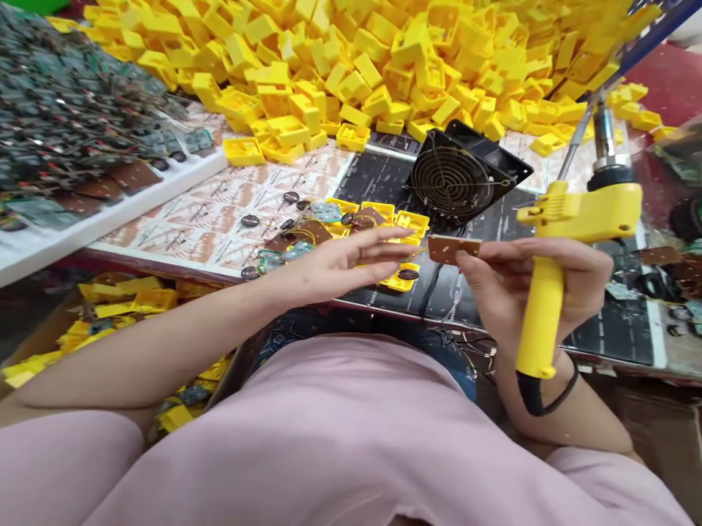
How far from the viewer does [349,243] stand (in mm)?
184

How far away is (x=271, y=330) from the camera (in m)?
0.456

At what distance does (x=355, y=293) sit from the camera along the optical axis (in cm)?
28.3

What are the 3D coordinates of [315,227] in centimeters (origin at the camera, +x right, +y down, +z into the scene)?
(-3.9, -5.5, 27.6)

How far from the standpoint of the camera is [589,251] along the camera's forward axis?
0.103 meters

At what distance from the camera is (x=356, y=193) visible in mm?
339

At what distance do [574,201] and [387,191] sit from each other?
0.847ft

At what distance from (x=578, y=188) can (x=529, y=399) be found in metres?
0.477

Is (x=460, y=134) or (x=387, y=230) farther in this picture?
(x=460, y=134)

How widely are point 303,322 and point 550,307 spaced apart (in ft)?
1.272

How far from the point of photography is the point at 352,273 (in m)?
0.173

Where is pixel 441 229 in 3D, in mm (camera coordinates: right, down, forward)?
(132, -64, 319)

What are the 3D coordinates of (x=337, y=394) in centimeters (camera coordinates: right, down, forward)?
(-1.0, 14.2, 19.1)

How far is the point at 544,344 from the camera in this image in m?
0.118

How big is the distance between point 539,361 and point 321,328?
1.161 ft

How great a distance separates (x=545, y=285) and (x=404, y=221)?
0.209 metres

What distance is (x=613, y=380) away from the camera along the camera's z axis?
1.884 ft

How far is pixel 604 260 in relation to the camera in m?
0.102

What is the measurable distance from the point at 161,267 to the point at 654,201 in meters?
0.785
